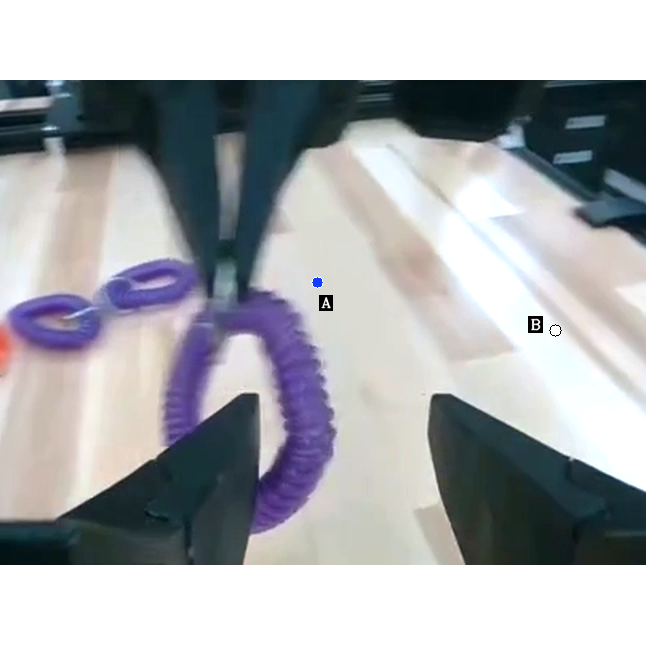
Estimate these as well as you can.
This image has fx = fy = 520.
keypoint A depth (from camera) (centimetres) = 33.6
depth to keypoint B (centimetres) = 30.2
